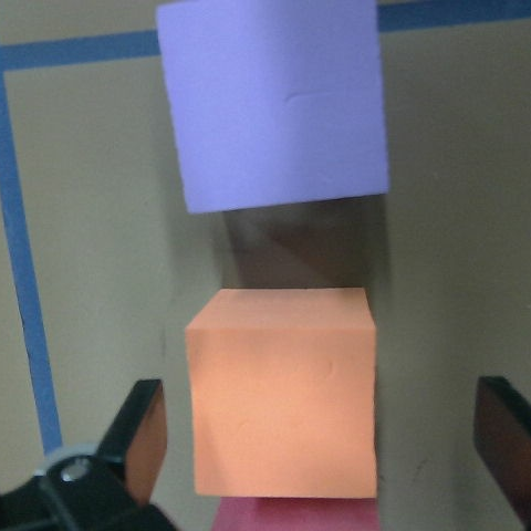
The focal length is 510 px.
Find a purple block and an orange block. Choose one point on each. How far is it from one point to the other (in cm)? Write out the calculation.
Purple block: at (274, 80), depth ≈ 14.9 cm
Orange block: at (281, 358), depth ≈ 15.6 cm
Difference in the image plane ≈ 8.2 cm
Depth difference = 15.6 - 14.9 = 0.7 cm
Total distance = √(difference in the image plane² + depth difference²) = √(8.2² + 0.7²) = 8.2 cm
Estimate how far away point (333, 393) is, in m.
0.155
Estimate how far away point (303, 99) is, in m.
0.149
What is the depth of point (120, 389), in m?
0.233
